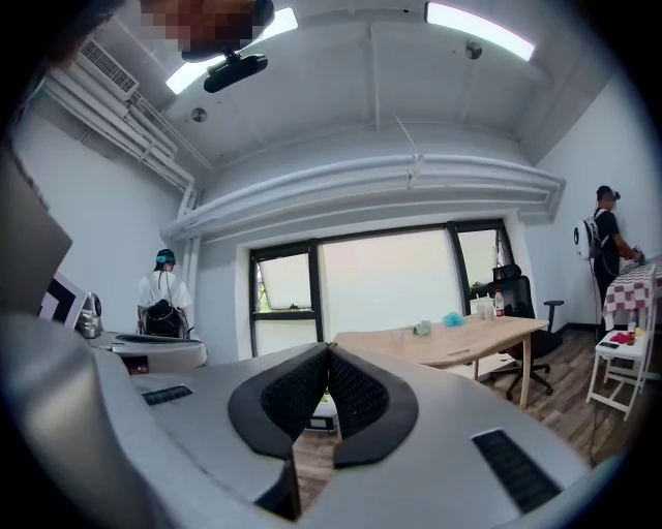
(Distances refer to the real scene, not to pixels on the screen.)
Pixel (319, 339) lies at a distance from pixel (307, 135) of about 2510 mm.
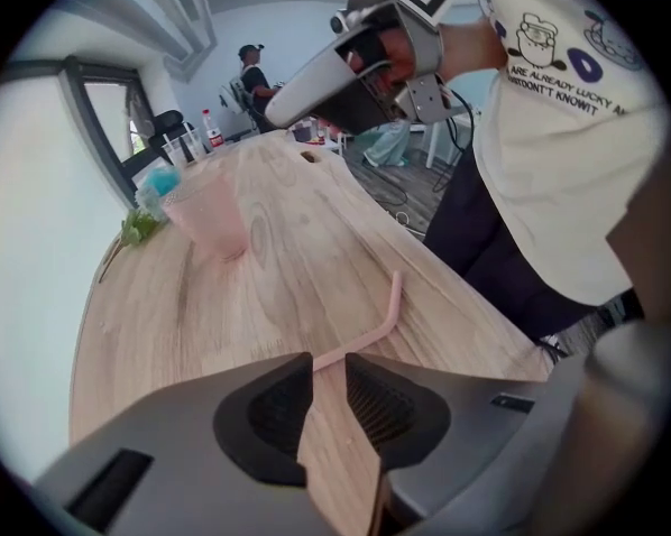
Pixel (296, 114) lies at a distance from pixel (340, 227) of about 141 mm.
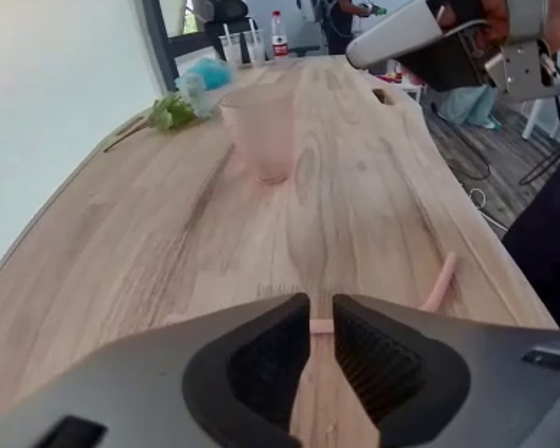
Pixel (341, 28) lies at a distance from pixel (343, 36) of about 91 mm.
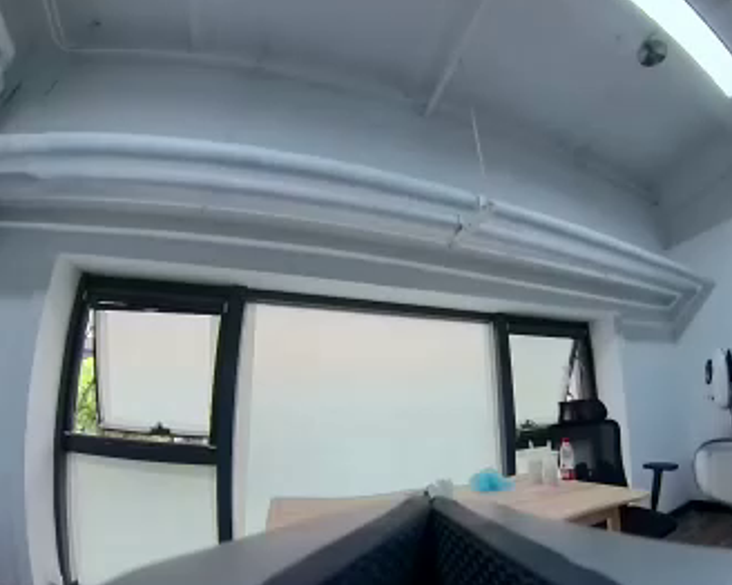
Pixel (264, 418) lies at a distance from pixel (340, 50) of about 2211 mm.
